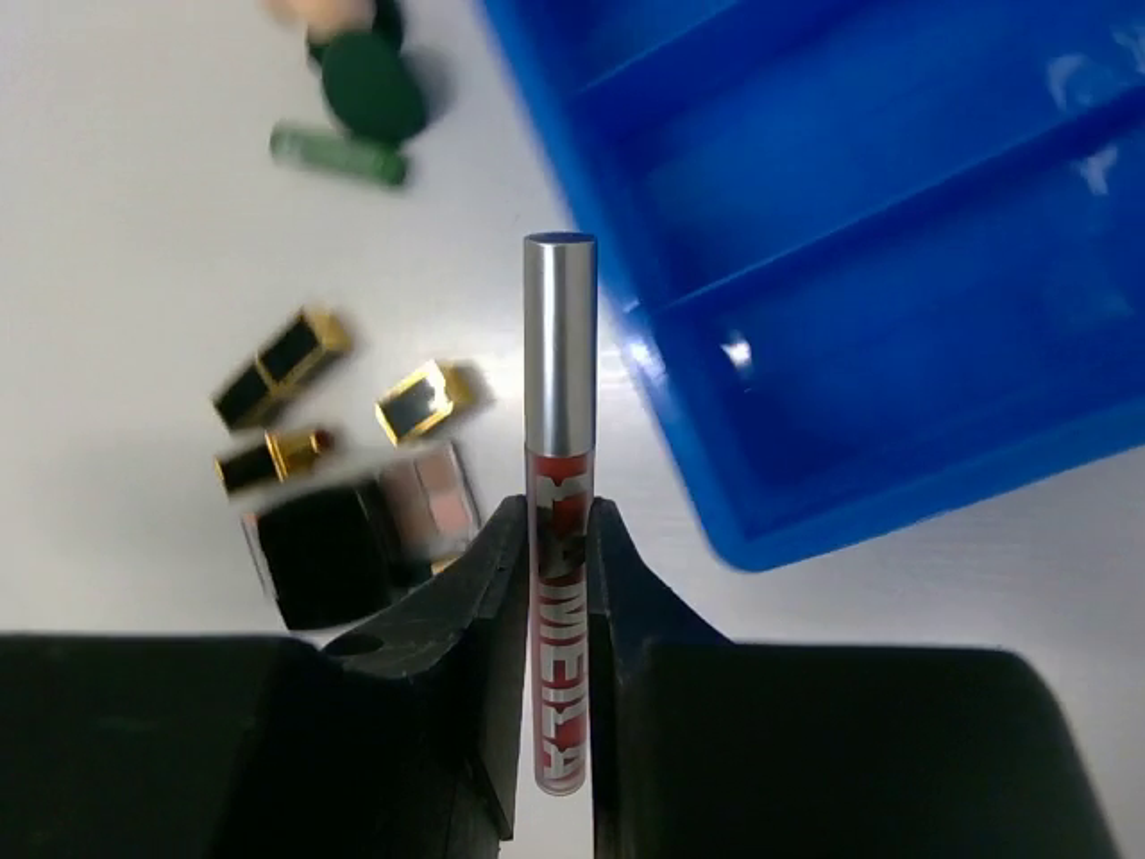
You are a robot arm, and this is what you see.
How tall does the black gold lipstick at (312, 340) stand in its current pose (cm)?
Around 2cm

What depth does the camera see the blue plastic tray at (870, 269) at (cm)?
Around 28cm

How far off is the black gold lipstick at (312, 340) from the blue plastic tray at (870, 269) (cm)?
Around 25cm

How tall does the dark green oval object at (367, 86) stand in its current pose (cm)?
Around 3cm

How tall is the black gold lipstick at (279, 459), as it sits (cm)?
Around 2cm

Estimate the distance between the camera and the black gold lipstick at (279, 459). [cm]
Around 34cm

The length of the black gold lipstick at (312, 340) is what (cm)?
Around 8cm

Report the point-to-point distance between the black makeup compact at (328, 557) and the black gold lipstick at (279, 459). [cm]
Around 6cm

